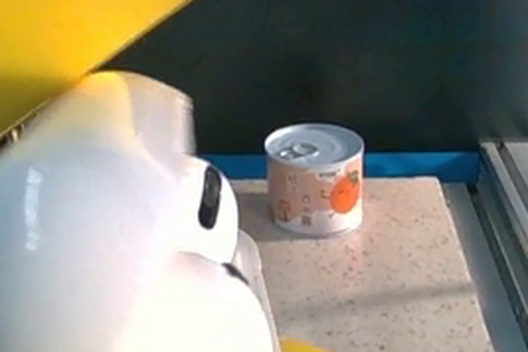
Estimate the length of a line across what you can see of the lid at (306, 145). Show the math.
Actual size ≈ 7.4 cm
Endpoints: (265, 145), (362, 145)
Size in pixels = 362 − 265 = 97 px
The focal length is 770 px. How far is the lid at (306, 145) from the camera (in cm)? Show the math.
Distance from the camera = focal length × actual size ÷ size in pixels = 770 × 7.4 ÷ 97 = 58.7 cm
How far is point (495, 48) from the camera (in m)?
0.67
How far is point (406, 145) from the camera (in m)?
0.72
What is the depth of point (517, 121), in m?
0.69
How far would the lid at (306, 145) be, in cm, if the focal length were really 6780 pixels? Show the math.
Distance from the camera = focal length × actual size ÷ size in pixels = 6780 × 7.4 ÷ 97 = 517.2 cm
